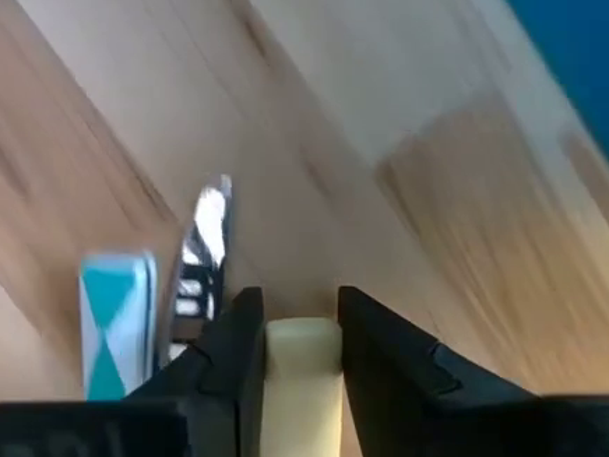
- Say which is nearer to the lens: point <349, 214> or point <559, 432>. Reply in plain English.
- I'd say point <559, 432>.
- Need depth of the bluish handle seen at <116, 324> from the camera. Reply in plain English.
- Its depth is about 10.1 centimetres.
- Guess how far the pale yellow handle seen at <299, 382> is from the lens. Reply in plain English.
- It's roughly 9.4 centimetres from the lens.
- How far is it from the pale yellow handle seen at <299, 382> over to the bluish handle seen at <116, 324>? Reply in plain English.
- roughly 4.4 centimetres
